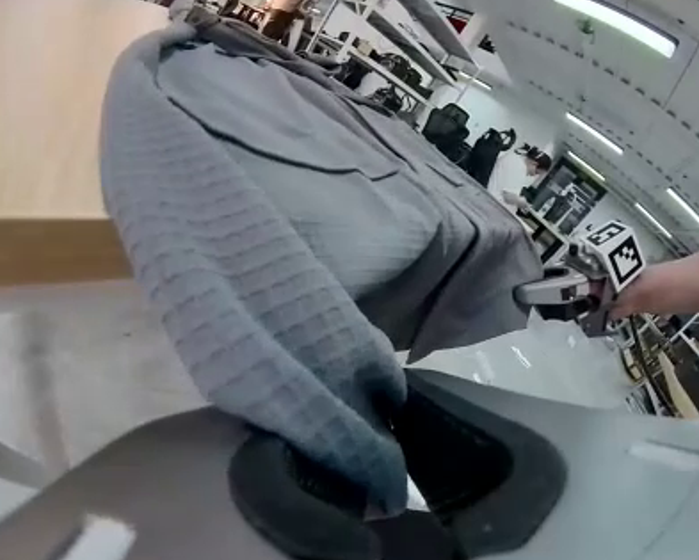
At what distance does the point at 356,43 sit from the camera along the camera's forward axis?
71.83 inches

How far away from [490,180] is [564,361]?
6.007ft

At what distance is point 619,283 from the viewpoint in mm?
254

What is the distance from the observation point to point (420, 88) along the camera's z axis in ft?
9.116

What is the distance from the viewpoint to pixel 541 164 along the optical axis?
1.685 m

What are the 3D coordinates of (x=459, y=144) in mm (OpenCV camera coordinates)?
(1279, -1571, 2706)

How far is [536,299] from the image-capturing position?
1.041ft

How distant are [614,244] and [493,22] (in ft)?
15.250

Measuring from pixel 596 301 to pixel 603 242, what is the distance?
84 mm

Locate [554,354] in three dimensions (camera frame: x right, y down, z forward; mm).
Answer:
(1809, 737, 2014)

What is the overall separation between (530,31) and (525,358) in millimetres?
4305

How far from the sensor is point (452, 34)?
204.8 centimetres

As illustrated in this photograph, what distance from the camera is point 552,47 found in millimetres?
2259

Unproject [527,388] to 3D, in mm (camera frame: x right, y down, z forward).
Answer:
(1128, 746, 1496)

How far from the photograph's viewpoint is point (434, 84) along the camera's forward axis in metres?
3.058

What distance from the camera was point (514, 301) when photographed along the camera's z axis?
0.336 metres
